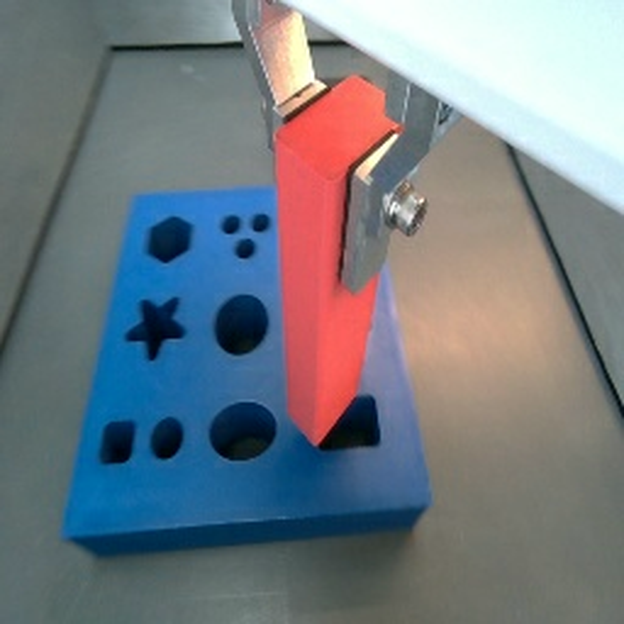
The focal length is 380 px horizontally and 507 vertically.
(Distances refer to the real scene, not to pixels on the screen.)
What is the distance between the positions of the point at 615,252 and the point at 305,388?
1.106ft

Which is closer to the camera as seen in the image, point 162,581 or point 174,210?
point 162,581

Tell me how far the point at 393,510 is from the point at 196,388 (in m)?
0.147

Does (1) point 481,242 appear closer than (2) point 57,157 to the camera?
Yes

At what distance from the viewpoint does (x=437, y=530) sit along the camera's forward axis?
278 millimetres

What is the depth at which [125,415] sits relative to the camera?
26.2 centimetres

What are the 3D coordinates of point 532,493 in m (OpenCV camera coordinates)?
(0.175, 0.103, 0.290)

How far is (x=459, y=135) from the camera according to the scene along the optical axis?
48.3 centimetres

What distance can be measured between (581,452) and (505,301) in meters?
0.117

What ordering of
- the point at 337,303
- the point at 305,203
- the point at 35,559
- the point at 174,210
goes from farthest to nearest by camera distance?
1. the point at 174,210
2. the point at 35,559
3. the point at 337,303
4. the point at 305,203

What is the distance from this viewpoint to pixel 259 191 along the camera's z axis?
362 mm

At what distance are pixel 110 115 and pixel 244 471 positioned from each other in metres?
0.430

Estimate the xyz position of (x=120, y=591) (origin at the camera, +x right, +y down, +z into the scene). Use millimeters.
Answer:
(-126, 142, 259)

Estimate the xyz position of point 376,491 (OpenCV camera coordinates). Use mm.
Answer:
(46, 84, 242)

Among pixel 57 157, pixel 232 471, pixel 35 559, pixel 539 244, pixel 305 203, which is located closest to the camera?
pixel 305 203

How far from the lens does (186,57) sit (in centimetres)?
56.1

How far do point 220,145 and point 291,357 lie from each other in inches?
13.43

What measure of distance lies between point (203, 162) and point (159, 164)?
5.2 centimetres

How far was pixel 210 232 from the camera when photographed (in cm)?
33.8

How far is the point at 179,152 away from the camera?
0.465 m

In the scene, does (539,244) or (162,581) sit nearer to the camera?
(162,581)

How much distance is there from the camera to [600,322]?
0.345 metres

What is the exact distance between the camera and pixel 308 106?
0.133m
